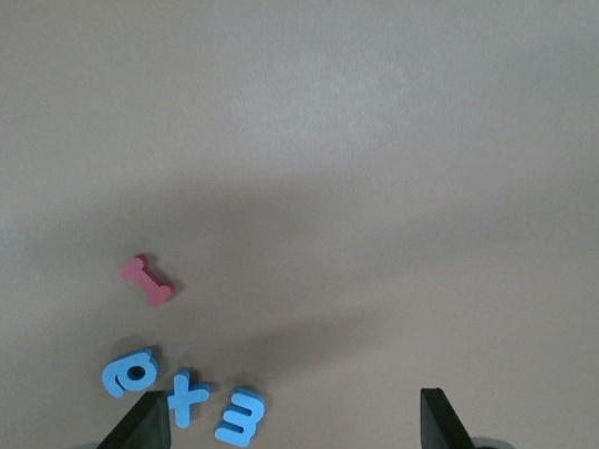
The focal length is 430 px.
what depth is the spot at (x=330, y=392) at 28.9 cm
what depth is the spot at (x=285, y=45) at 25.3 cm
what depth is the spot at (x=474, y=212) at 27.3 cm
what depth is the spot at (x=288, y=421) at 29.1 cm
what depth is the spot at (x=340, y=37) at 25.4 cm
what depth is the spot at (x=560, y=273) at 28.2 cm
